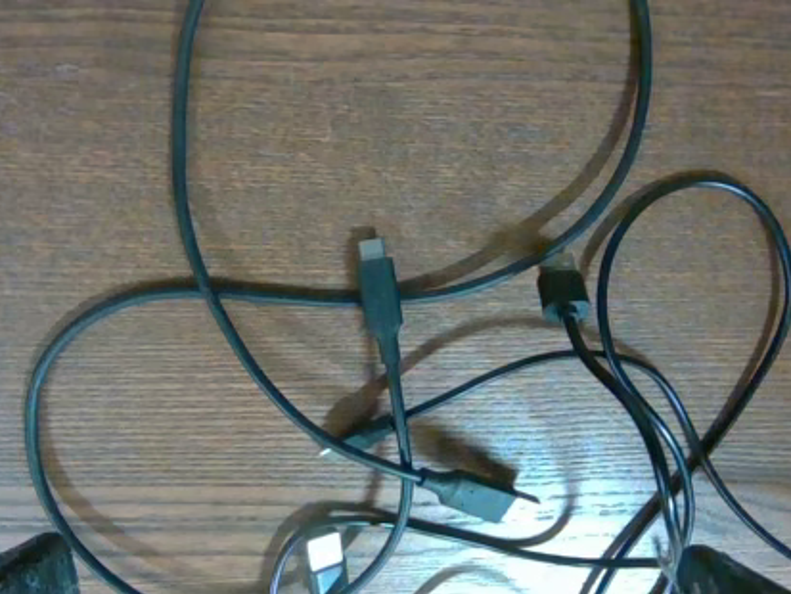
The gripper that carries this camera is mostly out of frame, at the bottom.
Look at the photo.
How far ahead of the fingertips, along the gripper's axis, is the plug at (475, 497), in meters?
around 0.104 meters
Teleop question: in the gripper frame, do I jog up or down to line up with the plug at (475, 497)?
down
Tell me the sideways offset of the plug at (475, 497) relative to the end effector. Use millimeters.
right 33 millimeters
